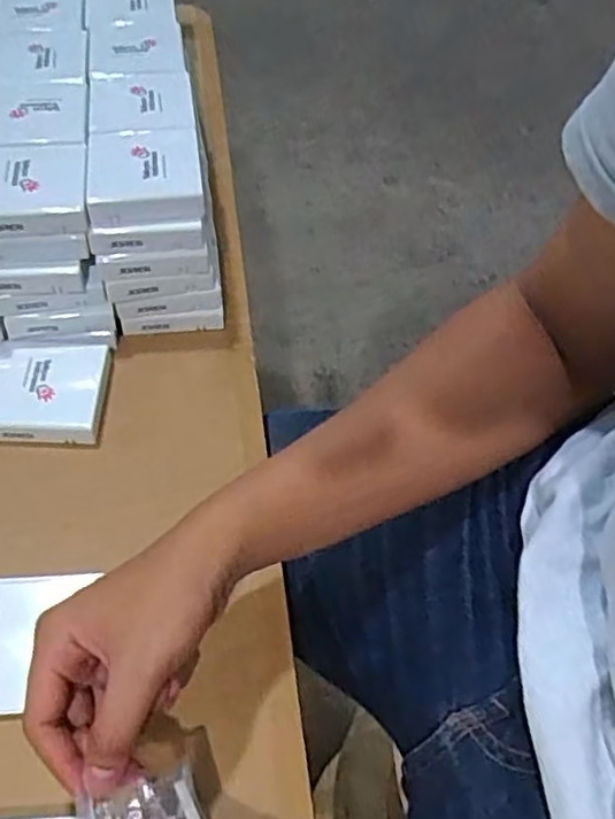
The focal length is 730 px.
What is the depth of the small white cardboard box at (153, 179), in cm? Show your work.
Endpoints: (86, 180), (205, 180)
Physical size ≈ 9.0 cm
Size in pixels = 205 - 86 = 119 px
Depth = focal length * physical size / size in pixels = 730 * 9.0 / 119 = 55.2 cm
